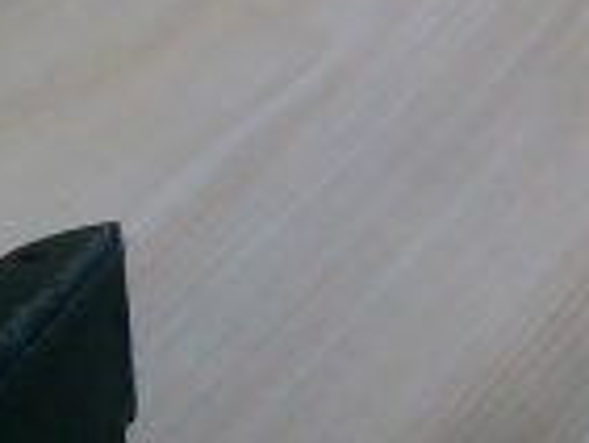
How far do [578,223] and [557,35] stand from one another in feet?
0.16

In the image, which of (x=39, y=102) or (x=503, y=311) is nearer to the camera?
(x=503, y=311)

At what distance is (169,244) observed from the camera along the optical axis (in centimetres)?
17.0

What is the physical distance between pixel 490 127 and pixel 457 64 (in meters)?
0.02

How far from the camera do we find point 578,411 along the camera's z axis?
0.502ft

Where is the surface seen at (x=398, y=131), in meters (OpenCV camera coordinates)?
(0.022, -0.018, 0.182)

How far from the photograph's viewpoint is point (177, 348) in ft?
0.53

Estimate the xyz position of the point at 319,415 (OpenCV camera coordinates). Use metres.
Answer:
(0.005, 0.033, 0.154)

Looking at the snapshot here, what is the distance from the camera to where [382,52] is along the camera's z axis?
193 millimetres

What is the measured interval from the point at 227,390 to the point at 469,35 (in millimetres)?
93

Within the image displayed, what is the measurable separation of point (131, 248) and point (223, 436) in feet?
0.13

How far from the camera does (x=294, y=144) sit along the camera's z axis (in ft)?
0.59

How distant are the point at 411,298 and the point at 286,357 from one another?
0.082 ft

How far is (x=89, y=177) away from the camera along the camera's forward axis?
0.18m

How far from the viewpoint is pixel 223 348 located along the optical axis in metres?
0.16

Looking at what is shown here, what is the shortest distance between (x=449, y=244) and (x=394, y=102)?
3.4 centimetres

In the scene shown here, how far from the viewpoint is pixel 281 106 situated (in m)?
0.19

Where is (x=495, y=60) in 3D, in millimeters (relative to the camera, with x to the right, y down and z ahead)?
(43, -35, 191)

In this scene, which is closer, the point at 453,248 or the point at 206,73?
the point at 453,248

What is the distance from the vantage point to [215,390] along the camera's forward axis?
157 millimetres
